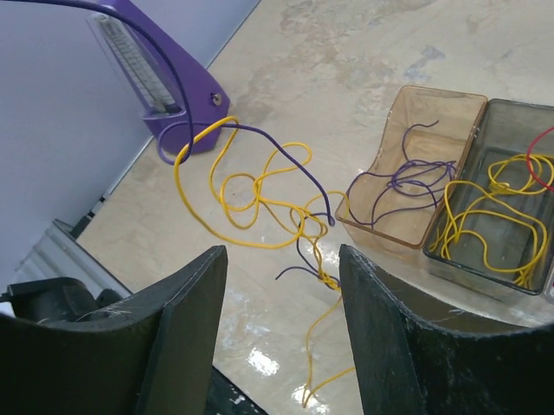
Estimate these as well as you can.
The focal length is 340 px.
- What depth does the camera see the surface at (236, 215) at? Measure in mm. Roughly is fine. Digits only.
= 431
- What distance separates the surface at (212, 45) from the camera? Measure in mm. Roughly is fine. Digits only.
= 653
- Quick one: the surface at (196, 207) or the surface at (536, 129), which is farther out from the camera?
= surface at (196, 207)
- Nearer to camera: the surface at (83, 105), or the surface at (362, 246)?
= surface at (362, 246)
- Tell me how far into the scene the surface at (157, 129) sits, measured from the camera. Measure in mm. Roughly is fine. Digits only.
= 483
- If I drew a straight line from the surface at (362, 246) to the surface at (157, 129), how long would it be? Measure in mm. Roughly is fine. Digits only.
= 330
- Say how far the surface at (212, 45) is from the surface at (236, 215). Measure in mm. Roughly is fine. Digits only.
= 403
